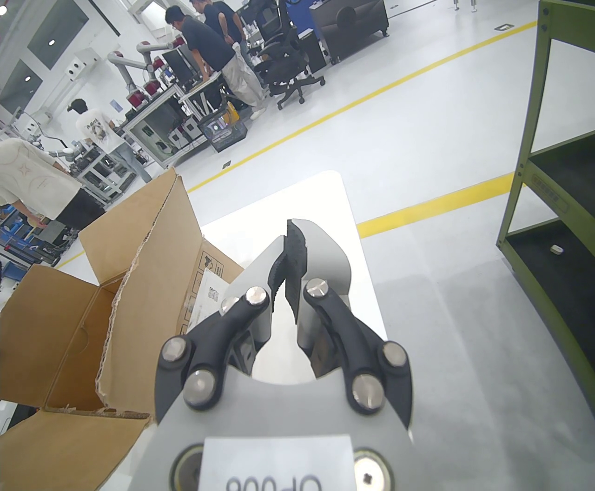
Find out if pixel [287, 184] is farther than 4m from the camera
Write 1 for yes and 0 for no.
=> 0
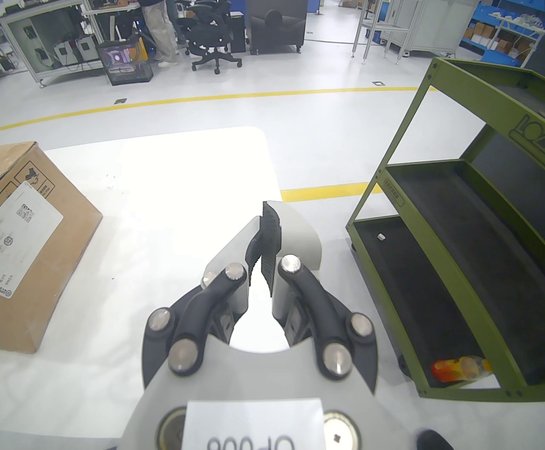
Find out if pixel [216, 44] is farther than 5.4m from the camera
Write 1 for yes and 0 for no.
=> 0
